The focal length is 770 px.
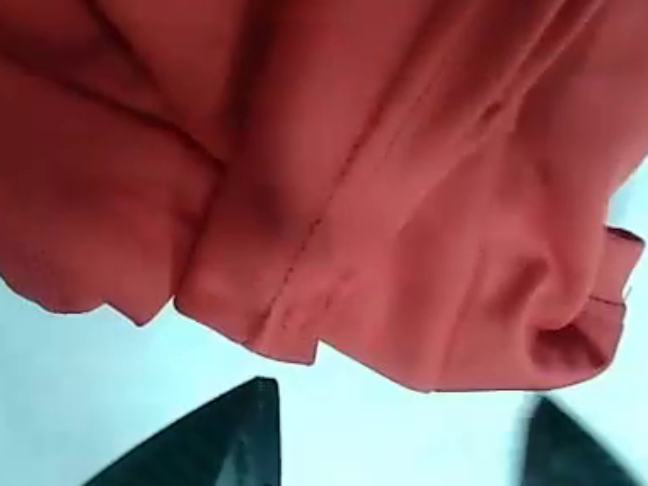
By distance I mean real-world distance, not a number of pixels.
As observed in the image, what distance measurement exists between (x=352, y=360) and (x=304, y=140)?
2.59 inches

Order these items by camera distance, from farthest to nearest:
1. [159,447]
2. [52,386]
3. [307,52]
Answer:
[52,386], [307,52], [159,447]

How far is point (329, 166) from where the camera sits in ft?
0.513

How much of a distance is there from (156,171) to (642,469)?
0.505ft

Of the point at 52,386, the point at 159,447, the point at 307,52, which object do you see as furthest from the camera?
the point at 52,386

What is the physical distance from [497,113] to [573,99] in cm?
1.8

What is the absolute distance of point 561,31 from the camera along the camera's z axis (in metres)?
0.161

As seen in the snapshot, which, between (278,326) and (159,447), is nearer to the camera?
(159,447)

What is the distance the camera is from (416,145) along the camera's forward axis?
0.160 m

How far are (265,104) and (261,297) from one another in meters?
0.039

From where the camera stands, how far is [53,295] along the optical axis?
0.543ft

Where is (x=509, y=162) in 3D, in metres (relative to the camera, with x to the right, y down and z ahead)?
(0.041, -0.018, 0.171)

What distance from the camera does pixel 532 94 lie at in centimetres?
16.9

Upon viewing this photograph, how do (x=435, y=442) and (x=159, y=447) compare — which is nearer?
(x=159, y=447)

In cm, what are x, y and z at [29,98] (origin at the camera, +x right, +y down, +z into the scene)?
(-5.8, -2.8, 15.4)

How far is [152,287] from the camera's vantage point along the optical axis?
0.529 feet

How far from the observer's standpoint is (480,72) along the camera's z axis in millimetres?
156

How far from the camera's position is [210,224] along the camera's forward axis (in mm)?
160

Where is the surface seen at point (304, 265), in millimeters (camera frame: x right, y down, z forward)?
(-4, 5, 161)

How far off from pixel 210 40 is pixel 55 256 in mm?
54

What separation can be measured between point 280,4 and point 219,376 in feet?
0.301

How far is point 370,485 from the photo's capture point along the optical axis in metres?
0.206

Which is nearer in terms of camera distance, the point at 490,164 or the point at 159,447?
the point at 159,447
